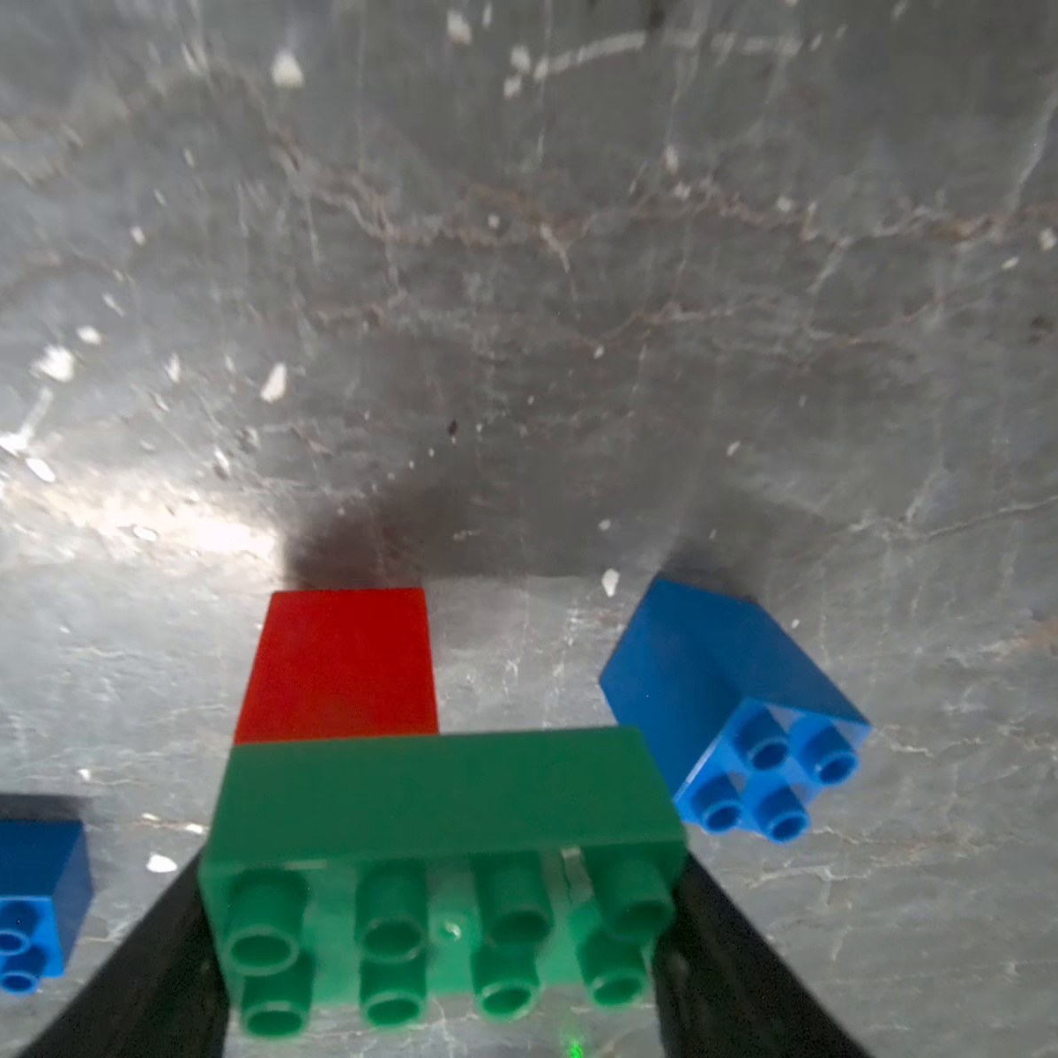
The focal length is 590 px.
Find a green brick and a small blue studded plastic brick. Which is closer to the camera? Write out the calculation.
Green brick: pixel (443, 865), depth ≈ 7.4 cm
Small blue studded plastic brick: pixel (755, 729), depth ≈ 11.1 cm
Depths: 7.4 < 11.1
Closer: green brick
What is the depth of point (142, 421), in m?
0.11
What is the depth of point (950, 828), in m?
0.21
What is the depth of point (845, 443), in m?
0.13
